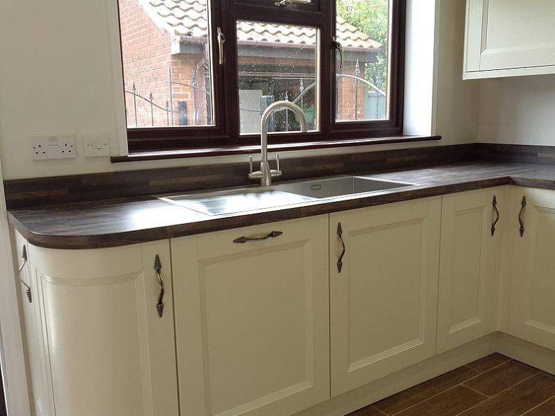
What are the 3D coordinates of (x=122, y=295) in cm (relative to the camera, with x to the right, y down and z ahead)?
(-44, 24, 152)

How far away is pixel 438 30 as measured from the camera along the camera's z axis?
2896mm

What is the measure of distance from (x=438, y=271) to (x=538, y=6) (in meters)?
1.30

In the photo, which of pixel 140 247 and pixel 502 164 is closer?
pixel 140 247

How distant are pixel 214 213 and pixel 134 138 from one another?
2.50ft

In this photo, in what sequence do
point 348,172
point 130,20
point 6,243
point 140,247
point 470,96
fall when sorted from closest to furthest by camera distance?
point 140,247, point 6,243, point 130,20, point 348,172, point 470,96

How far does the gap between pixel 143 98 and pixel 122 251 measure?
0.97 m

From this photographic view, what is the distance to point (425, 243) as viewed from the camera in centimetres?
222

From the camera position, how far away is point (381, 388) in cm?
226

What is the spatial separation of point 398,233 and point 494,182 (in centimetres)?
60

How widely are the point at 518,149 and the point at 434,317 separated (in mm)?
1255

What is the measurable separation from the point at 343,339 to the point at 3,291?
1.22 m

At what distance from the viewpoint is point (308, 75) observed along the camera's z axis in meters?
2.74

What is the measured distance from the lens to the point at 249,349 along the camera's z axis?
1786 millimetres

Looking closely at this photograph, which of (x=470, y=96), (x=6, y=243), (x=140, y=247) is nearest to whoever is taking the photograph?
(x=140, y=247)

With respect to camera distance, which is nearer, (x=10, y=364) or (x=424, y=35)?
(x=10, y=364)

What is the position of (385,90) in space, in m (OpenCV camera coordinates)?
(0.61, -0.67, 3.07)

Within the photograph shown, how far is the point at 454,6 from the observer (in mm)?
2941

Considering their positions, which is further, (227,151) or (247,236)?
(227,151)

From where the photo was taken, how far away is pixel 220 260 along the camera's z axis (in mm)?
1683

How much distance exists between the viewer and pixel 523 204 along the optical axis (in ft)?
7.91

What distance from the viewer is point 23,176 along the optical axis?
6.17ft

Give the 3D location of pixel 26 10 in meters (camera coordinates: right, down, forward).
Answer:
(-0.84, -0.66, 1.81)
